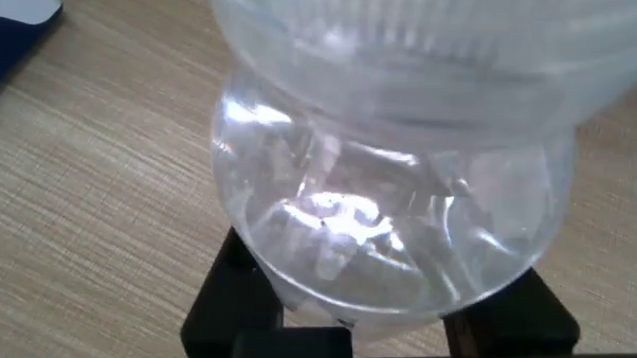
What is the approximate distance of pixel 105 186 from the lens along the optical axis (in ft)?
0.676

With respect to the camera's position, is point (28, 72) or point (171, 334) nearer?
point (171, 334)

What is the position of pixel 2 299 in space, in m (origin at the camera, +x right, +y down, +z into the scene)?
(-0.168, 0.064, 0.183)

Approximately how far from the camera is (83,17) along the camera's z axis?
0.804 feet

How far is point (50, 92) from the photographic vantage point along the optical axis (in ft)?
0.737

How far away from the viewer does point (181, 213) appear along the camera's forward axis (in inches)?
8.00

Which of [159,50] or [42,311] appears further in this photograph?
[159,50]

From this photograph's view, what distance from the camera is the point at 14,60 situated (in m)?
0.223

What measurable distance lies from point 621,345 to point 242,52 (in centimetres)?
29.3

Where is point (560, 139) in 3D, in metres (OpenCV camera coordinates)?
(0.166, -0.027, 0.232)

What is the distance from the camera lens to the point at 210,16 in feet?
0.833

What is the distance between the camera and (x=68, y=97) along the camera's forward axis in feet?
0.736

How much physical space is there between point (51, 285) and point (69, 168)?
0.223 feet

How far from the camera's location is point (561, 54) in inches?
9.40

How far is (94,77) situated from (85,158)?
5.9cm

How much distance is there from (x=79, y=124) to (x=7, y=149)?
0.140 ft

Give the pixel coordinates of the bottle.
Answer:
(396, 202)
